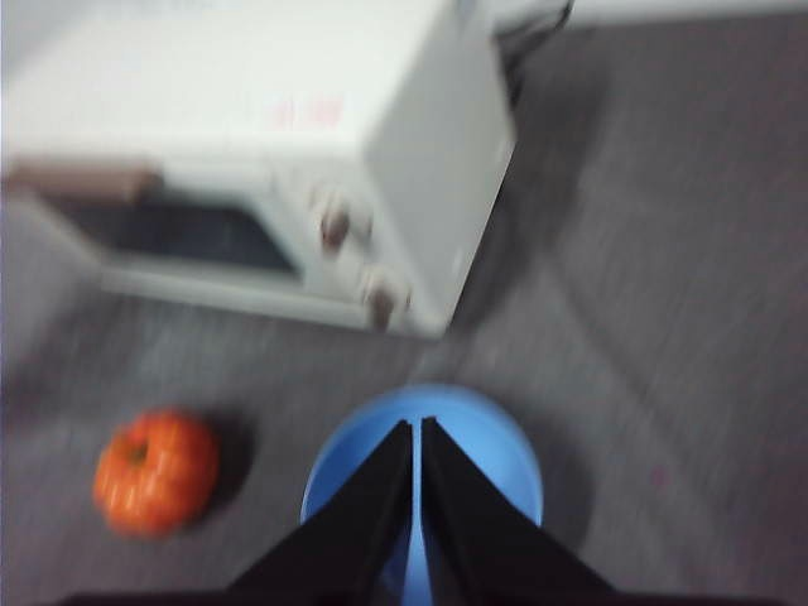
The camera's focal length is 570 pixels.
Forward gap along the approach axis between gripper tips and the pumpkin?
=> 201 mm
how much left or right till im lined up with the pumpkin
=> left by 165 mm
